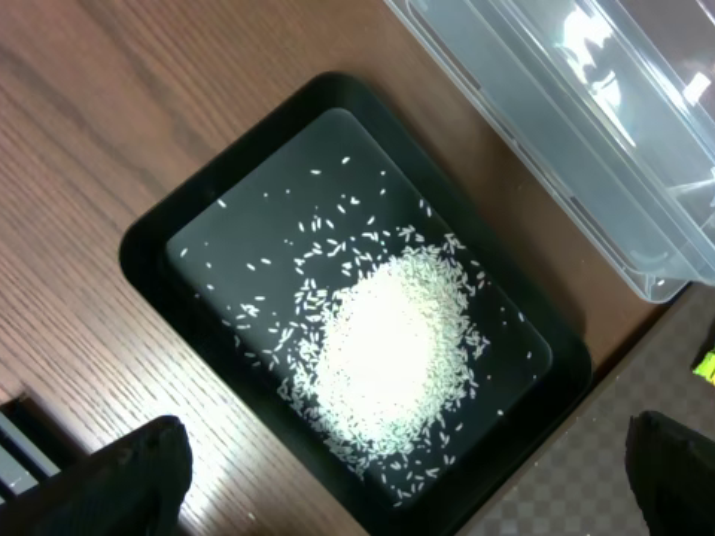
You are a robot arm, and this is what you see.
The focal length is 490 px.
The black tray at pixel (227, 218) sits 26.9 centimeters from the gripper's fingertips.
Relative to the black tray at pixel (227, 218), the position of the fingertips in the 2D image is lower.
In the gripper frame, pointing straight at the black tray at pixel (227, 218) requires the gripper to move down.
